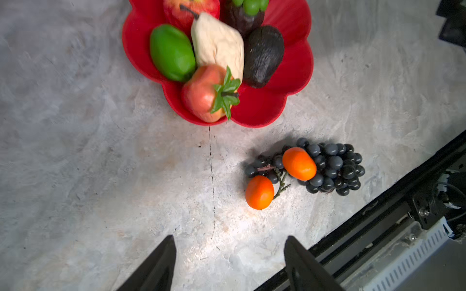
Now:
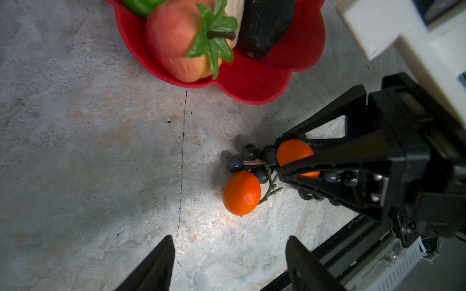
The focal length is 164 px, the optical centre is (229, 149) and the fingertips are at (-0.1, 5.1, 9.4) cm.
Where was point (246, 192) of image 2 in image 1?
[262, 191]
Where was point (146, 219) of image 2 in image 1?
[192, 217]
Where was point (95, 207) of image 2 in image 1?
[159, 211]
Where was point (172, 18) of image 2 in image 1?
[199, 92]
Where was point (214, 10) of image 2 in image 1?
[224, 81]
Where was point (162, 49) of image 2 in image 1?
[194, 108]
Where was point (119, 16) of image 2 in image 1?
[165, 89]
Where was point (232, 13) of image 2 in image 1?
[236, 69]
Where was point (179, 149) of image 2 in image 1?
[209, 164]
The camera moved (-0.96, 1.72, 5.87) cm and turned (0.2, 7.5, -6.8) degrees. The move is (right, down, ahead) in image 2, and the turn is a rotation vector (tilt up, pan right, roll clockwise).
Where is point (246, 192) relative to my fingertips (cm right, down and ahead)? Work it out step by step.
In image 1: (262, 191)
Lens distortion: small, but non-square pixels can throw off triangulation
Depth ~ 15.5 cm
Right of the camera ~ 1.6 cm
Down from the camera ~ 3.8 cm
Offset = (right, down, depth) - fingertips = (1.6, 3.8, 15.5) - (-0.1, 5.1, 9.4) = (1.7, -1.3, 6.1) cm
If I closed now, would that point be between the fingertips? no
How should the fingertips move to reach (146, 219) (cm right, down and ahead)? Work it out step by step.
In image 1: (192, 217)
Lens distortion: small, but non-square pixels can throw off triangulation
Depth ~ 16.4 cm
Right of the camera ~ -8.3 cm
Down from the camera ~ 6.5 cm
Offset = (right, down, depth) - fingertips = (-8.3, 6.5, 16.4) - (-0.1, 5.1, 9.4) = (-8.2, 1.4, 7.0) cm
If I closed now, would that point be between the fingertips? no
